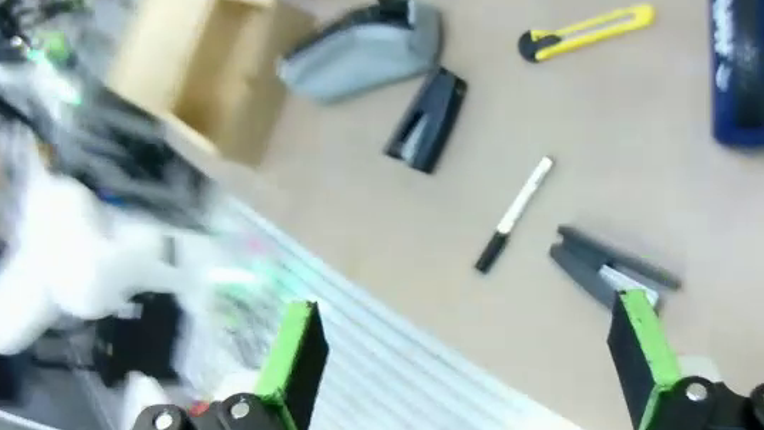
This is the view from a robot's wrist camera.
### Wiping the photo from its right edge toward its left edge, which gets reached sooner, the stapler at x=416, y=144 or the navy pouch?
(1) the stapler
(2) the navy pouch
(2)

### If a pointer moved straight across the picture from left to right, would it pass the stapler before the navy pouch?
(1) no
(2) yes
(2)

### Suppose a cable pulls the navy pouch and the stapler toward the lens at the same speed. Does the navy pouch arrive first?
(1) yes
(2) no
(1)

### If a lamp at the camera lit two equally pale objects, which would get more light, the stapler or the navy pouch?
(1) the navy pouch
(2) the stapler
(1)

